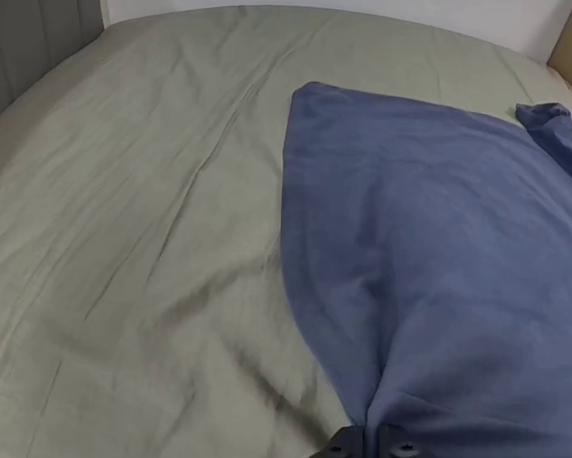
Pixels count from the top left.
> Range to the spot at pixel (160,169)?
about 35.4 centimeters
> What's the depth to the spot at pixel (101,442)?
about 17.7 centimeters
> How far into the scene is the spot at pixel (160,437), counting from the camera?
about 18.1 centimeters
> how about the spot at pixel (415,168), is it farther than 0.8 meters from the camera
no
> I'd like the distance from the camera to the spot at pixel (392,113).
about 43.0 centimeters
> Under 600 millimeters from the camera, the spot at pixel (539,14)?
no
